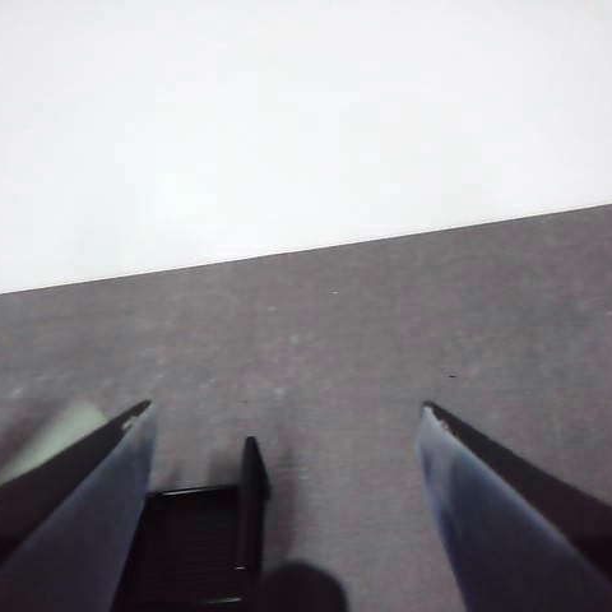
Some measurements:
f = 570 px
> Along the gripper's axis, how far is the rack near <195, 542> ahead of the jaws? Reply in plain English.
Only counting the approach direction, the rack near <195, 542> is forward of the fingertip plane by 28.2 cm.
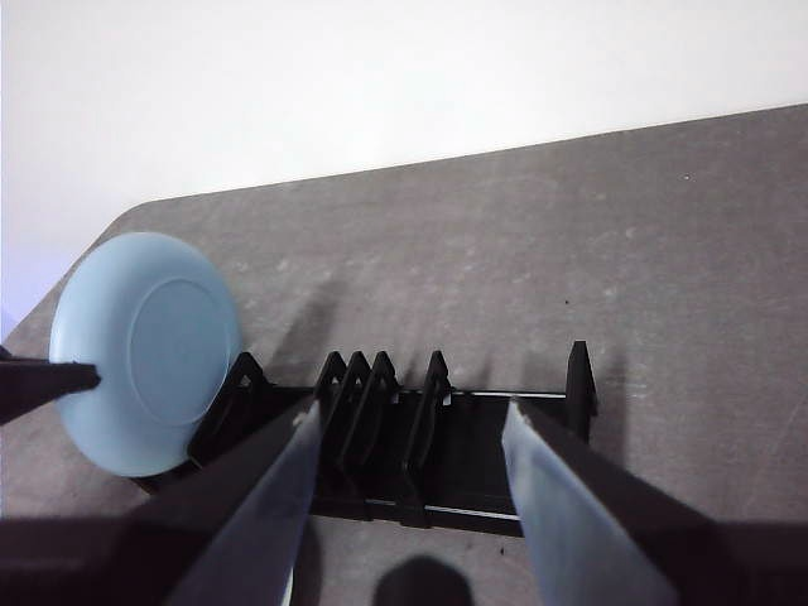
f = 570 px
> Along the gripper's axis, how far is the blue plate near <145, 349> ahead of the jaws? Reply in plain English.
Only counting the approach direction, the blue plate near <145, 349> is forward of the fingertip plane by 25.5 cm.
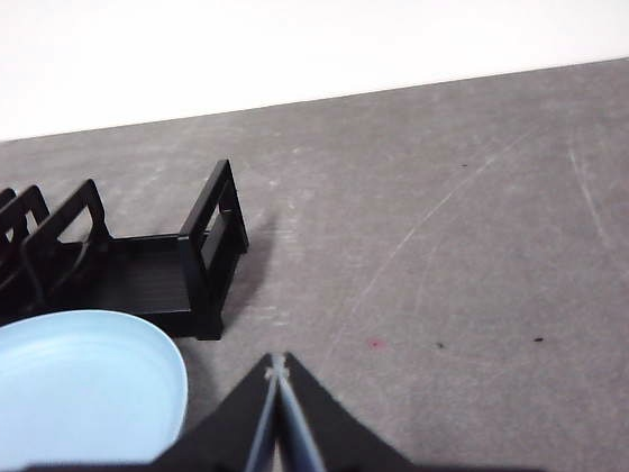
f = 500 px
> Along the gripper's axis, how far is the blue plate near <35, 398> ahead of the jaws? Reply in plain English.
Only counting the approach direction, the blue plate near <35, 398> is forward of the fingertip plane by 15.1 cm.
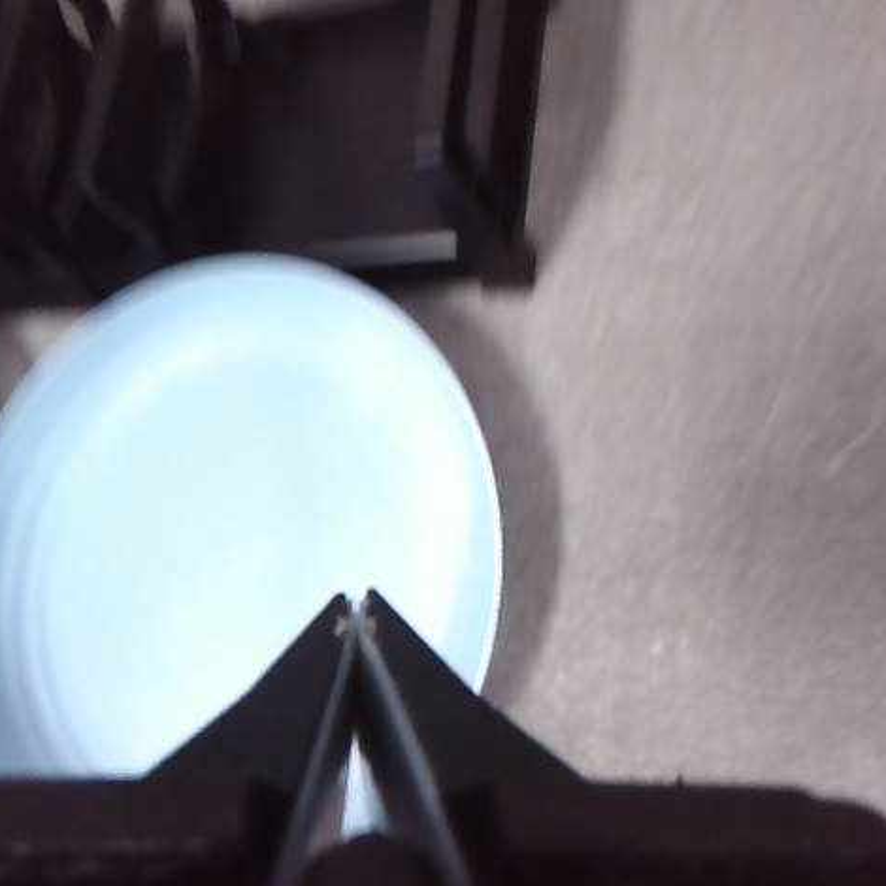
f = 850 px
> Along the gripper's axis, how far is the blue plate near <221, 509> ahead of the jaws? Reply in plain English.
Only counting the approach direction, the blue plate near <221, 509> is forward of the fingertip plane by 15.2 cm.
